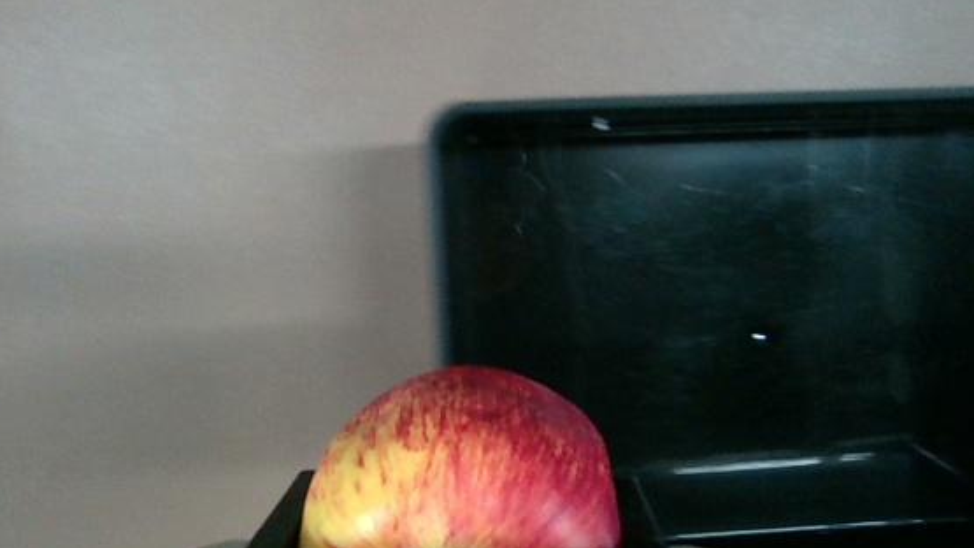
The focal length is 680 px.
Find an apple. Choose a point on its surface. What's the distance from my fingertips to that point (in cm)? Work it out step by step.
Where the fingertips would meet: at (468, 528), depth ≈ 16.4 cm
Apple: at (460, 524), depth ≈ 12.5 cm
Ahead = object depth - fingertip depth = 12.5 - 16.4 = -3.9 cm
Right of the fingertips ≈ 0.1 cm
Down from the fingertips ≈ -1.6 cm
Distance = sqrt(ahead^2 + right^2 + down^2) = sqrt((-3.9)^2 + 0.1^2 + (-1.6)^2) = 4.2 cm
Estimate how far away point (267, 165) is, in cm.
32.8
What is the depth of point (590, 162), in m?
0.332
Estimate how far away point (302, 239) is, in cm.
33.5
